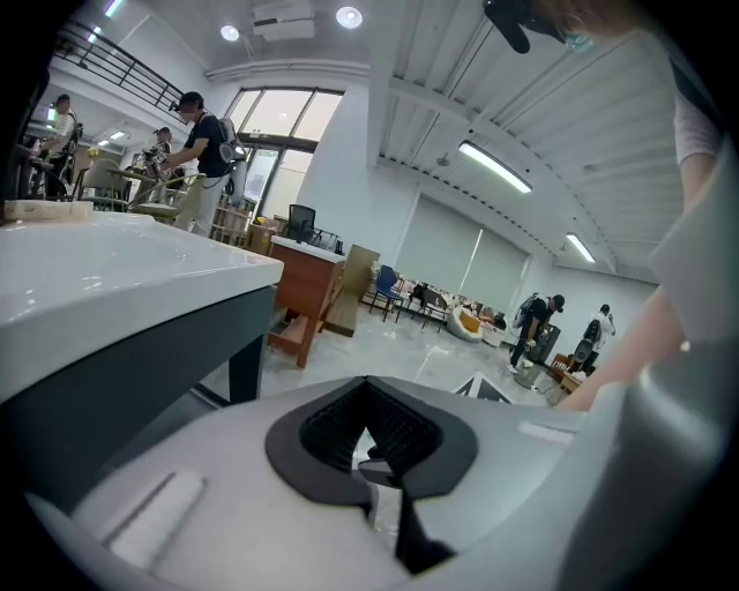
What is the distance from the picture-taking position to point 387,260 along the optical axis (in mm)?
3580

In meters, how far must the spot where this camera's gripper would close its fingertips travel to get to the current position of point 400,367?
1.627

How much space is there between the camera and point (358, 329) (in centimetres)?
206.2

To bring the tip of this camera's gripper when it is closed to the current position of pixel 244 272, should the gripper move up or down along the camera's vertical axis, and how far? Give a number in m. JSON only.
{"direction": "up", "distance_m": 0.072}

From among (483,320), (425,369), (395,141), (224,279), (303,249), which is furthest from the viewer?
(483,320)

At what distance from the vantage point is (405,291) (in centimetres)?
383.9

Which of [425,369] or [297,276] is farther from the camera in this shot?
[425,369]

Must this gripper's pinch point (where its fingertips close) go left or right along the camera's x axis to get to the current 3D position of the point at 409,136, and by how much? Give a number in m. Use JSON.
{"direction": "right", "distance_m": 0.715}

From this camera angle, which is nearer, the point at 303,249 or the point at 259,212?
the point at 303,249

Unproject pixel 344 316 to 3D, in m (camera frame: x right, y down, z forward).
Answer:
(-0.219, 0.303, 2.037)

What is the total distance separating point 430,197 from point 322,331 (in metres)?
3.491

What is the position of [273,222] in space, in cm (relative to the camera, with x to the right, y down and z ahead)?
(-175.4, -135.0, 305.8)

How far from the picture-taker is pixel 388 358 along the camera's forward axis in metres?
1.654

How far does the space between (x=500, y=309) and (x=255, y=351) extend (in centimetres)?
545.2

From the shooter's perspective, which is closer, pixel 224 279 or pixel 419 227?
pixel 224 279

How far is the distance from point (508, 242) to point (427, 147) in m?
3.221

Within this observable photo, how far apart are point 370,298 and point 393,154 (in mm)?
2880

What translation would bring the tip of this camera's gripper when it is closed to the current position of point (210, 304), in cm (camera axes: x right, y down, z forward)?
(-13.9, -4.2, 1.2)

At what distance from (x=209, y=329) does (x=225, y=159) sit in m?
1.700

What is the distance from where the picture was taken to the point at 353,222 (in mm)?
3392

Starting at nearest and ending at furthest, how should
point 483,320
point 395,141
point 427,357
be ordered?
point 427,357 → point 395,141 → point 483,320

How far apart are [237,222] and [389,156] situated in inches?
120.33

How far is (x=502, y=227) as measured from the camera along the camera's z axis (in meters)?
3.413

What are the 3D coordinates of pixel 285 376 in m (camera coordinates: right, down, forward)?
(-0.477, 0.530, 0.962)

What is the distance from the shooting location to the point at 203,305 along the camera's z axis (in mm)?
114

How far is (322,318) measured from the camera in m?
1.648

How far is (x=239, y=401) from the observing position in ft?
0.937
